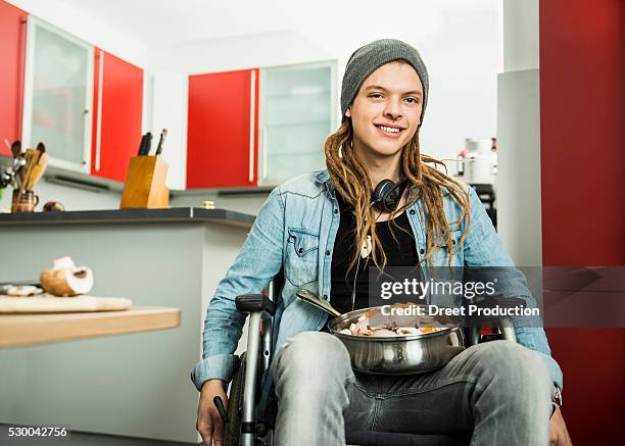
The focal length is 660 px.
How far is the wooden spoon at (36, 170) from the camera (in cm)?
299.4
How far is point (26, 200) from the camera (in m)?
2.88
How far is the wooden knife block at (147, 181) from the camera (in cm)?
274.4
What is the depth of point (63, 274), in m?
0.70
